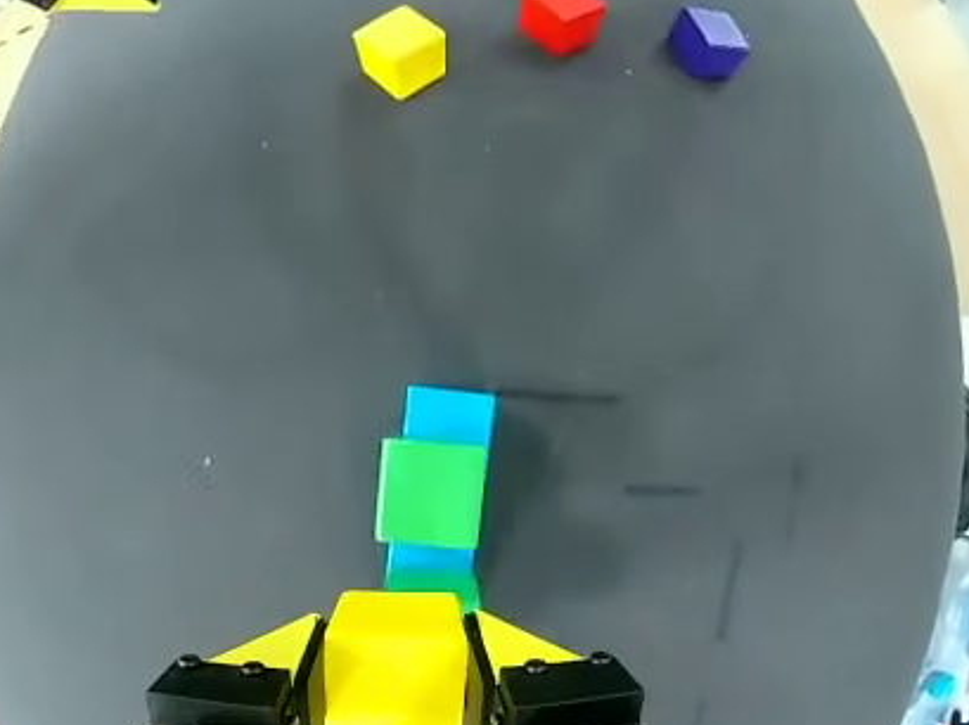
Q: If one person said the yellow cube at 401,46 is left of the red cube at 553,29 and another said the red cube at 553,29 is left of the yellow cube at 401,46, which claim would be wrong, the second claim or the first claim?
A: The second claim.
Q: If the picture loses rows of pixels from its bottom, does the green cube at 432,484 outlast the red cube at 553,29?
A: No.
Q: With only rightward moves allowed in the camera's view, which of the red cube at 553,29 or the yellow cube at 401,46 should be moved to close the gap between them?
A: The yellow cube.
